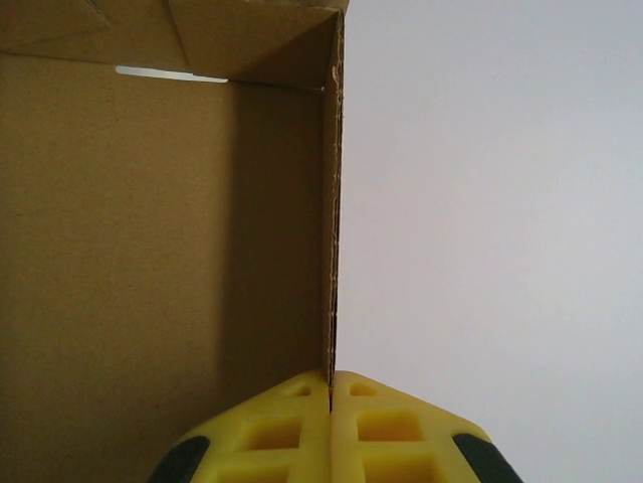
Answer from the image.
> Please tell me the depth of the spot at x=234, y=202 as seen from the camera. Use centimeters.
It's about 12.2 cm away.
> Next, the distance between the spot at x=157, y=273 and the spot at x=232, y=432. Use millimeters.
Roughly 68 mm in a straight line.
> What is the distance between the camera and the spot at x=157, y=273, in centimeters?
The camera is 11.8 cm from the spot at x=157, y=273.
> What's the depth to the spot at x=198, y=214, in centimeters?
The depth is 12.0 cm.
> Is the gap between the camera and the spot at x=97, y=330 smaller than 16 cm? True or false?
true
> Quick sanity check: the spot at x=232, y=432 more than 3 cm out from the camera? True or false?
true
